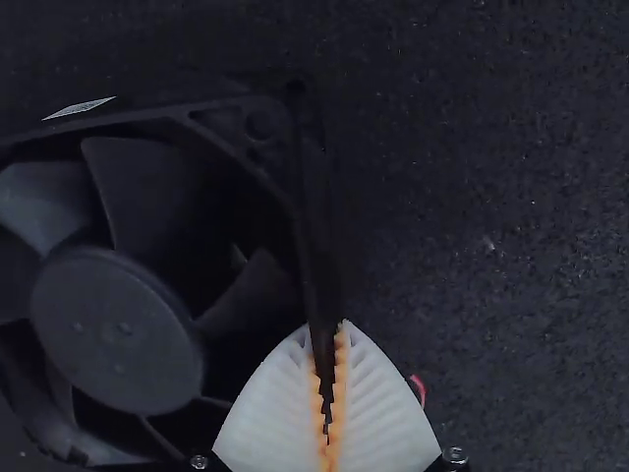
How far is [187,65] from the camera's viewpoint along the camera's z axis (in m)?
0.109

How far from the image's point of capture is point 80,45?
110 millimetres

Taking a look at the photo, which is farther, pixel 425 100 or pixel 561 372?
pixel 561 372

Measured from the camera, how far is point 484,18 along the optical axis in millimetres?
96

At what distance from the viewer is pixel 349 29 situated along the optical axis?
10.2cm

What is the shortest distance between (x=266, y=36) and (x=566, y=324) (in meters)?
0.099

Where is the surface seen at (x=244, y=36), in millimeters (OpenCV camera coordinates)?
(-16, -44, 106)

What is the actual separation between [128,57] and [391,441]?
0.104 meters

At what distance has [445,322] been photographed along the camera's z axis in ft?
0.419

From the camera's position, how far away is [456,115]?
107mm

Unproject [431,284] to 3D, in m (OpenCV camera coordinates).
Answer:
(0.026, 0.009, 0.124)

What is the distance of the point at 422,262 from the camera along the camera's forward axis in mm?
122

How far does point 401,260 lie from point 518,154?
3.6 cm

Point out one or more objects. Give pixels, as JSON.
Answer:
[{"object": "fan", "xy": [128, 324]}]

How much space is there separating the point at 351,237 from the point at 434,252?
0.019 metres

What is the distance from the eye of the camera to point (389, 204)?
0.117 meters
